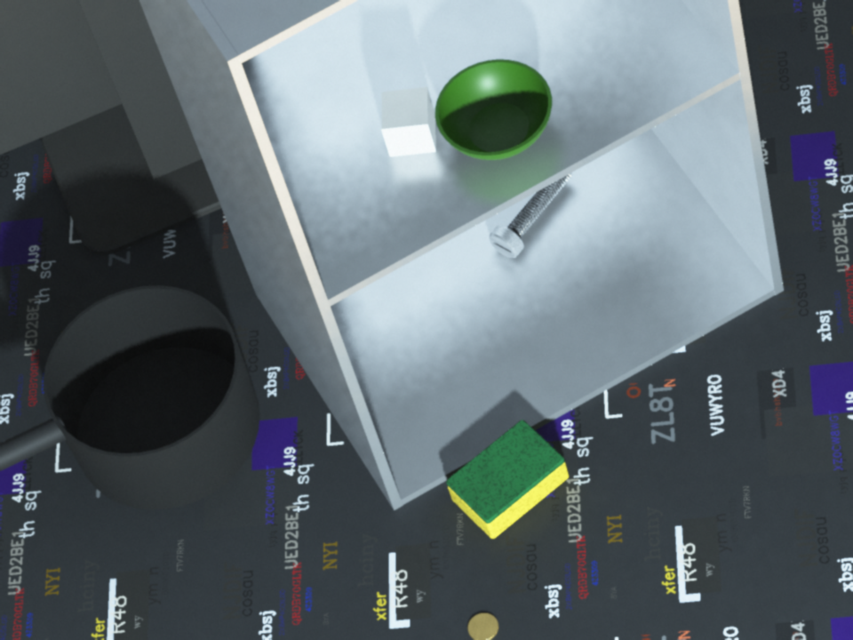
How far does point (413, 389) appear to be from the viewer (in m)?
2.863

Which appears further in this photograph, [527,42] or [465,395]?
[465,395]

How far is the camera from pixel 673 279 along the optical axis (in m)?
2.878

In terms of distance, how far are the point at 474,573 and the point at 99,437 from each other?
1.204 feet

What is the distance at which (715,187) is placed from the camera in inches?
112.56

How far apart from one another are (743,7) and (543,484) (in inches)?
20.88

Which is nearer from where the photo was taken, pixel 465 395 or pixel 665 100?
pixel 665 100

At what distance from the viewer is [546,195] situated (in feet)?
9.594

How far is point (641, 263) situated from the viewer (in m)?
2.893

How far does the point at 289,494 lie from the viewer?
2838 millimetres

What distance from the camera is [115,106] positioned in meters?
2.978

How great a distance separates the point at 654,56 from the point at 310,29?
0.934 feet

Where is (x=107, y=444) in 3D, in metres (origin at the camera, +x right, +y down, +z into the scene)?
(-0.277, 0.108, 2.893)

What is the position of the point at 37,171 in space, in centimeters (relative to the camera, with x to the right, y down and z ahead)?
(-35.9, -13.7, 307.5)

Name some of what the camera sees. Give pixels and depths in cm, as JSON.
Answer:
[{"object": "bowl", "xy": [493, 108], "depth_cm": 261.5}, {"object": "block", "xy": [408, 121], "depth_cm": 258.3}]

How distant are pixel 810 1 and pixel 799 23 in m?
0.027

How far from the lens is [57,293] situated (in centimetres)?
299.6

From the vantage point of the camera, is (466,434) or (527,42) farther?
(466,434)
